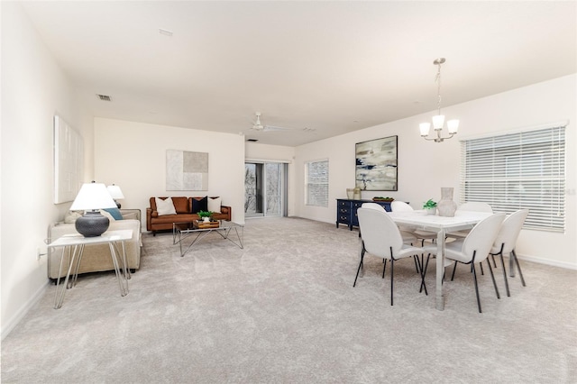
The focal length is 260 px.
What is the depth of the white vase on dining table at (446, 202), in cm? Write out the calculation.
Edge pixels: (446, 187), (446, 217)
Actual span: about 32.5 cm
Apparent span = 217 - 187 = 30 px
Depth = focal length * actual span / apparent span = 260 * 32.5 / 30 = 281.7 cm
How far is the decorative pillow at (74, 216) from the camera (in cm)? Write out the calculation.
Edge pixels: (65, 215), (82, 215)
Actual span: about 20.3 cm
Apparent span = 82 - 65 = 17 px
Depth = focal length * actual span / apparent span = 260 * 20.3 / 17 = 310.5 cm
